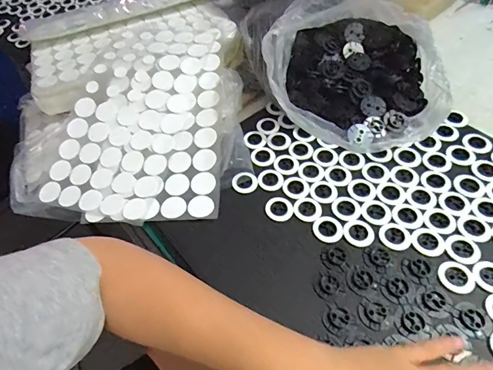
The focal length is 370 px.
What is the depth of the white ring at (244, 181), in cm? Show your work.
Endpoints: (231, 183), (258, 183)
Actual size: about 3.0 cm
Size in pixels = 258 - 231 = 27 px
Distance from the camera = focal length * actual size / size in pixels = 370 * 3.0 / 27 = 41.1 cm
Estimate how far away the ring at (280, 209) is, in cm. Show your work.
Endpoints: (264, 209), (293, 209)
Actual size: about 3.1 cm
Size in pixels = 293 - 264 = 29 px
Distance from the camera = focal length * actual size / size in pixels = 370 * 3.1 / 29 = 39.6 cm
